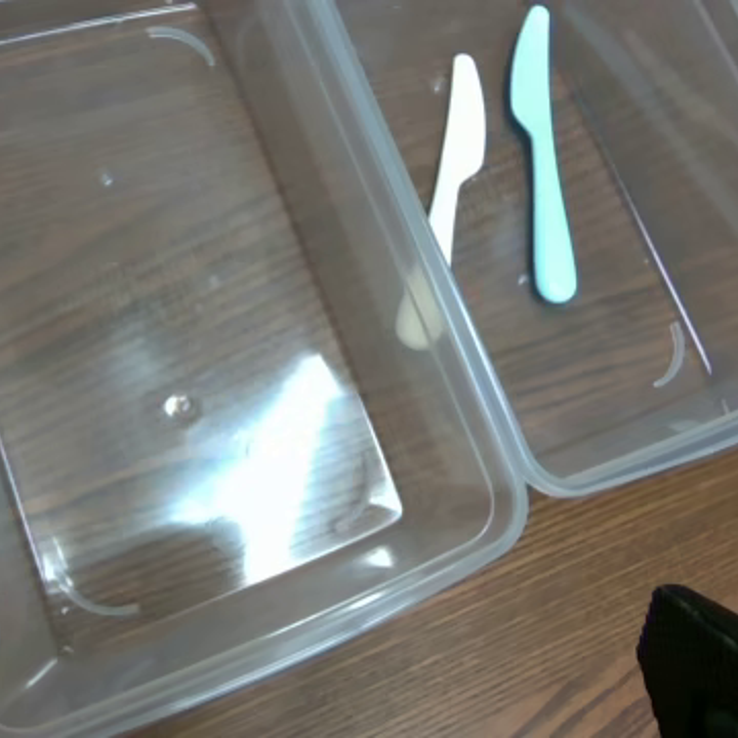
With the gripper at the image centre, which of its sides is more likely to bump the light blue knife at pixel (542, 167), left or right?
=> right
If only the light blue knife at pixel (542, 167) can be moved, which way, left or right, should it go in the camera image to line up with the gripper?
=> left
